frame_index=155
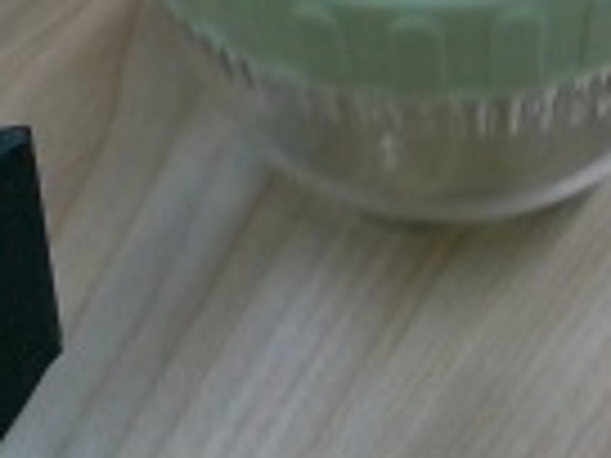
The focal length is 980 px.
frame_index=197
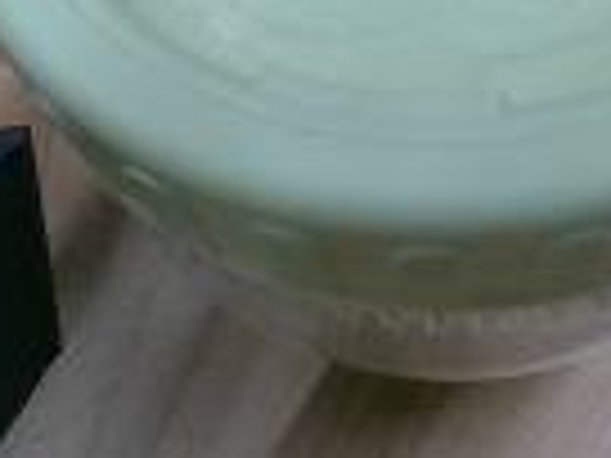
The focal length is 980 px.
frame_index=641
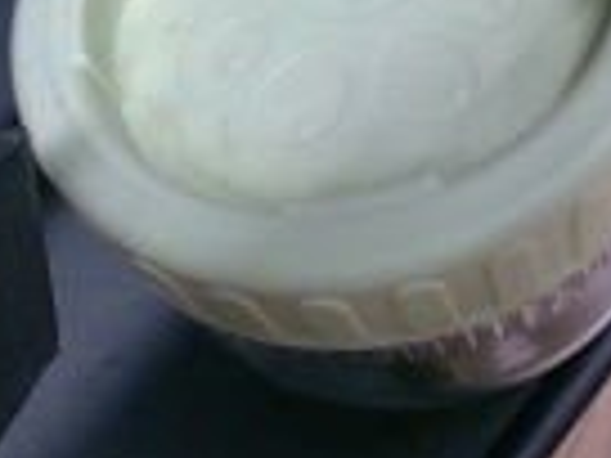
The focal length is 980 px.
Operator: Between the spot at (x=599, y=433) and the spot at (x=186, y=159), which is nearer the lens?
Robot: the spot at (x=186, y=159)
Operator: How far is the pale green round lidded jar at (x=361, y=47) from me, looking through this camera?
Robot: ~11.4 cm
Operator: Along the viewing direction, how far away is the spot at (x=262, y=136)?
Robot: ~11.3 cm
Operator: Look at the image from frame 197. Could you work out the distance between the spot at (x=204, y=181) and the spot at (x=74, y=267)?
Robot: ~8.4 cm
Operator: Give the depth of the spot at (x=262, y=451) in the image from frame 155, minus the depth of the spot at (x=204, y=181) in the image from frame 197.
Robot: 8.4 cm
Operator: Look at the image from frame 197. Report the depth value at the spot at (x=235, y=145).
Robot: ~6.2 cm
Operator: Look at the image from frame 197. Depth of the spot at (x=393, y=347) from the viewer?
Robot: ~8.2 cm
